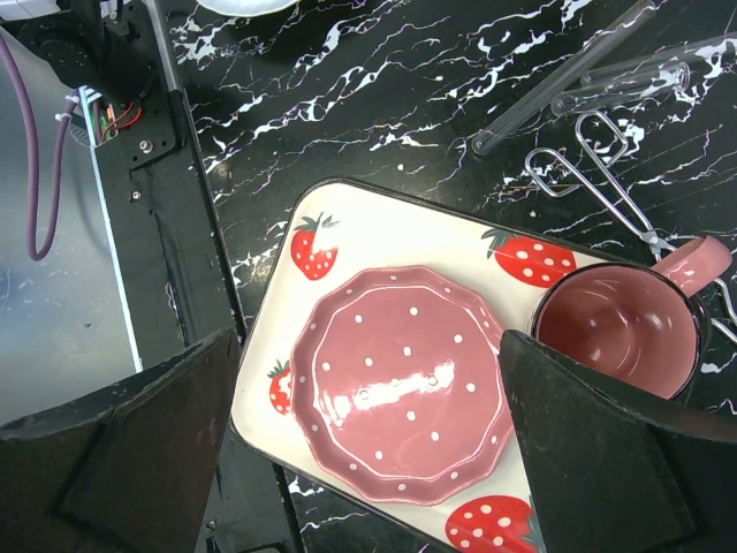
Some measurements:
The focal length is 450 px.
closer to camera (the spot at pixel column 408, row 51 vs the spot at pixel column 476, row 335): the spot at pixel column 476, row 335
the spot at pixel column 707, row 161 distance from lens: 35.2 centimetres
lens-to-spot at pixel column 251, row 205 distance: 46.0 centimetres
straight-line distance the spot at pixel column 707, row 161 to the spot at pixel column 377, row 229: 27.2 centimetres
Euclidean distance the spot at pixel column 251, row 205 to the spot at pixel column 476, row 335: 25.8 centimetres
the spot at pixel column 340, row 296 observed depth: 39.9 centimetres
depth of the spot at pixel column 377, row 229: 41.5 centimetres
